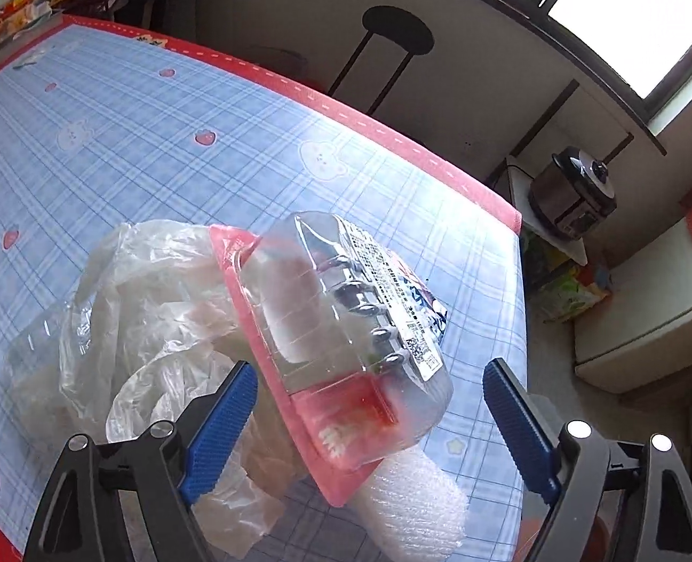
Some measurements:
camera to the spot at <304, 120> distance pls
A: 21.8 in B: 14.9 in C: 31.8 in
B
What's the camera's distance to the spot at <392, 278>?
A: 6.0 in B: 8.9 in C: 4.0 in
A
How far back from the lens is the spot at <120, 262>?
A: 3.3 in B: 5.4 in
B
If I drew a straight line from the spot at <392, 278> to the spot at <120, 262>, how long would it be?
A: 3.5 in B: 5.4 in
B
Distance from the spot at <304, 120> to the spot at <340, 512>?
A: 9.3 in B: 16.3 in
B
